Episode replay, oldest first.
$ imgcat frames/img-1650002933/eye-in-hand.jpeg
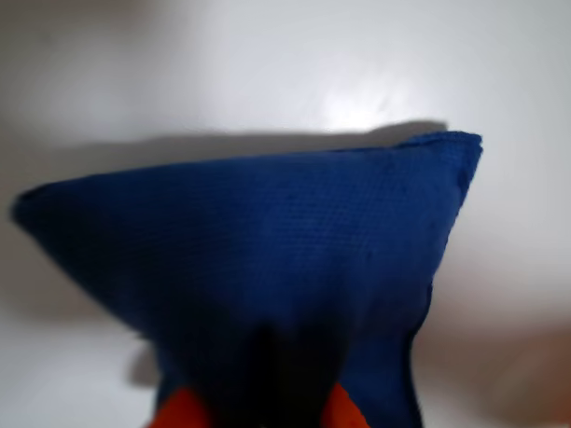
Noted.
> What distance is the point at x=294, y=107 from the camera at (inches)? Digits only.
3.6
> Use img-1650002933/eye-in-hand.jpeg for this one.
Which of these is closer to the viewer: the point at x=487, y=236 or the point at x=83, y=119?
point at x=83, y=119
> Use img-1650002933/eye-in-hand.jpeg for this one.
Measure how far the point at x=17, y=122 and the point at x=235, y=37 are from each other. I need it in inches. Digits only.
2.3
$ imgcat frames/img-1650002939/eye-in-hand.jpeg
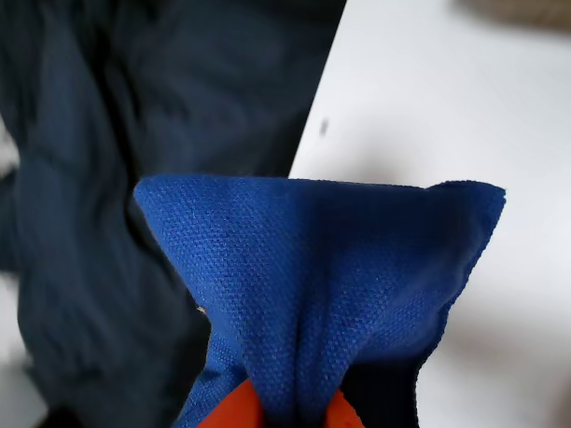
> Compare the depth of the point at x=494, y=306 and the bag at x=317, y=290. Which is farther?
point at x=494, y=306
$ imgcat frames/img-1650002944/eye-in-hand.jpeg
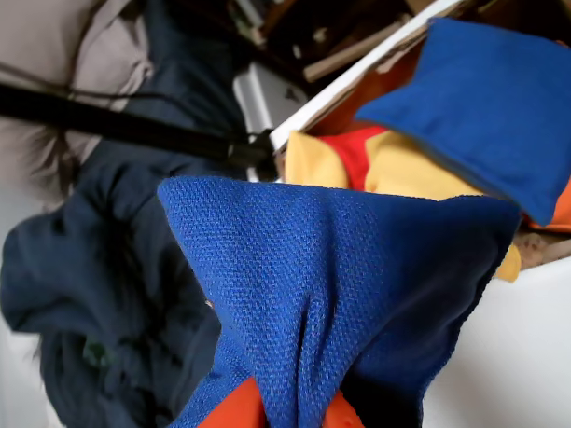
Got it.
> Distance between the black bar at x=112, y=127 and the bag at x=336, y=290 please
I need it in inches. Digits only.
10.2
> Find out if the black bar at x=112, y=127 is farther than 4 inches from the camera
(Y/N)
Y
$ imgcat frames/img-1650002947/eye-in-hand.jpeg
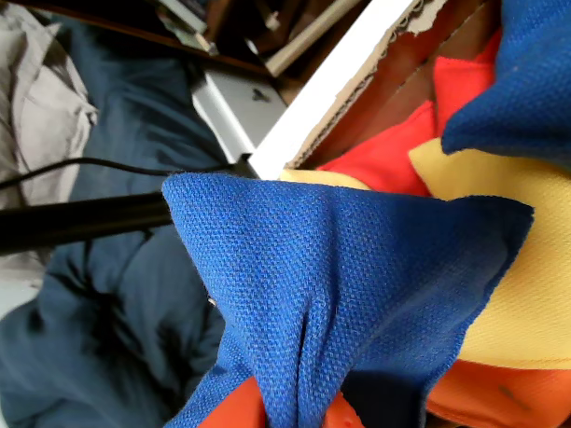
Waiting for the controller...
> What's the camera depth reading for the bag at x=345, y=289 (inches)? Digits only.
2.8
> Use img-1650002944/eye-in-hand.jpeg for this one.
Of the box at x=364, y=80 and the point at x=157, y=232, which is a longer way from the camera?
point at x=157, y=232
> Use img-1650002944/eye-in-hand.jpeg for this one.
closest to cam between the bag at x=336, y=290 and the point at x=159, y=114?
bag at x=336, y=290
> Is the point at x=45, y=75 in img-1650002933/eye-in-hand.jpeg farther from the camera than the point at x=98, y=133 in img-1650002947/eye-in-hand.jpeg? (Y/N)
N
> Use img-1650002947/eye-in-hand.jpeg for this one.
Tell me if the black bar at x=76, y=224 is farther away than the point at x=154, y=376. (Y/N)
N
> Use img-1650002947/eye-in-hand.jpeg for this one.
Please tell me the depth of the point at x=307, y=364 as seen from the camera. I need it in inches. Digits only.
2.6
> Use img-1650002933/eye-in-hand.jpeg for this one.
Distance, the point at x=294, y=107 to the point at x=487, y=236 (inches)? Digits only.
3.4
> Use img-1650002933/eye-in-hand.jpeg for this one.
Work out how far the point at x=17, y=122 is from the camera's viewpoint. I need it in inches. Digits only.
3.3
